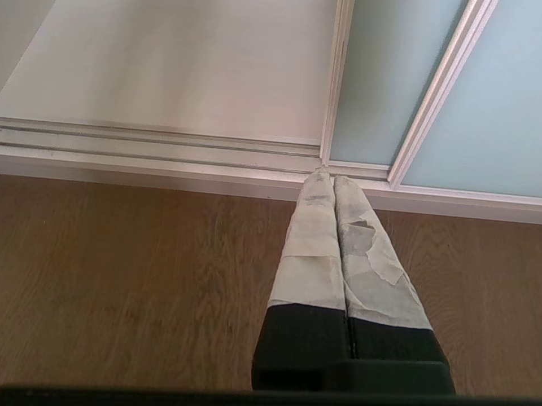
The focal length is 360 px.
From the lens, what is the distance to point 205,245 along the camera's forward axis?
0.743 m

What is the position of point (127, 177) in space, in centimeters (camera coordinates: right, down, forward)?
(-29.7, -5.3, 78.5)

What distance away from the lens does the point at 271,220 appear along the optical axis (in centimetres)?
75.9

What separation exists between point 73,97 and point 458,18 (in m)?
0.767

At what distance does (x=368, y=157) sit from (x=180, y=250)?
1.351ft

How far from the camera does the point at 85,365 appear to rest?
65.9 cm

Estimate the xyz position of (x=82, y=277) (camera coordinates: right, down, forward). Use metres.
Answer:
(-0.360, 0.143, 0.727)

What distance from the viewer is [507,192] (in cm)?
65.5

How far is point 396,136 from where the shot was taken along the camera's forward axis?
0.615m

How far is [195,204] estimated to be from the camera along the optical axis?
0.782 m

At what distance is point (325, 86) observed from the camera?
0.813 metres

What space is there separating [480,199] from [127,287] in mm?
700

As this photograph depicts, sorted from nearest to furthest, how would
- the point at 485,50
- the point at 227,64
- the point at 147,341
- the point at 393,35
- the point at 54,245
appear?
the point at 485,50
the point at 393,35
the point at 147,341
the point at 54,245
the point at 227,64

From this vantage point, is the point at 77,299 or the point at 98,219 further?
the point at 98,219

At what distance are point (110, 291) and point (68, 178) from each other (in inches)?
10.81

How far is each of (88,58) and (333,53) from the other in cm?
65.0

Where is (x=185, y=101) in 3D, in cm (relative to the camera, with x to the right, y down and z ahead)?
(-18.3, -22.2, 80.7)

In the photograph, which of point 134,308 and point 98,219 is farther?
point 98,219

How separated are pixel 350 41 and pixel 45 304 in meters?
0.700

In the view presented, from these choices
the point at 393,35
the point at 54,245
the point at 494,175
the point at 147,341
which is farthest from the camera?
the point at 54,245

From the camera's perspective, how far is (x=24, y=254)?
0.751 metres

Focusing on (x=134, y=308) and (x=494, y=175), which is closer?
(x=494, y=175)

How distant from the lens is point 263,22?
89.8 cm
